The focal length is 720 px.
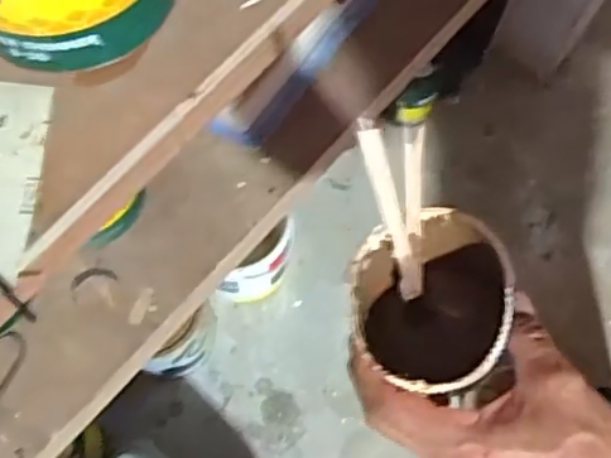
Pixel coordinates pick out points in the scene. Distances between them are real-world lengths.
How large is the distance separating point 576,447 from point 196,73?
349mm

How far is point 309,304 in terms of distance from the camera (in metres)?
1.241

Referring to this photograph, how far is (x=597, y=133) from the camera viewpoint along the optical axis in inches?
53.05

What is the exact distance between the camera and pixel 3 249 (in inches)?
18.45

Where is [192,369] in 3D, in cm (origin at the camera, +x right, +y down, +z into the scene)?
(-18.7, 23.1, 117.3)

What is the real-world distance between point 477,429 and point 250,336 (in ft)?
2.905

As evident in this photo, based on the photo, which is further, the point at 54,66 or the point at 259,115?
the point at 259,115

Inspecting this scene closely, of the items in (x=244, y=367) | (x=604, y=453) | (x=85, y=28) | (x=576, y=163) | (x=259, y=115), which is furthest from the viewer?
(x=576, y=163)

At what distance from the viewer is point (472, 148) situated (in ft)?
4.341

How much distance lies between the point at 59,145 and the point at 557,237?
1008 mm

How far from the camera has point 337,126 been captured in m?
0.950

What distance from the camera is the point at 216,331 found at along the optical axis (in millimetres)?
1211

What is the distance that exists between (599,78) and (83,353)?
1067mm

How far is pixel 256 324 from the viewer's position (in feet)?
4.017

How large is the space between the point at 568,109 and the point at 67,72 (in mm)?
1076

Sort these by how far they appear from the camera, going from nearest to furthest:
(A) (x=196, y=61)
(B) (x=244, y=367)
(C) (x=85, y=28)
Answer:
(C) (x=85, y=28) < (A) (x=196, y=61) < (B) (x=244, y=367)

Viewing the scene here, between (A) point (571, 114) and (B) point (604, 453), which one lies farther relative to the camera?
(A) point (571, 114)

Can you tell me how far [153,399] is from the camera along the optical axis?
115.3 centimetres

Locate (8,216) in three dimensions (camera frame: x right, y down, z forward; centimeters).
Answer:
(-20.0, -0.8, 47.6)

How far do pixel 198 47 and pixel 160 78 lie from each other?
0.038m

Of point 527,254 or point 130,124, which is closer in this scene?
point 130,124

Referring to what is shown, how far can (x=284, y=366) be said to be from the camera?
1.202 m

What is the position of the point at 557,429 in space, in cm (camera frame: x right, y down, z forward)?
(12.1, 9.6, 34.5)
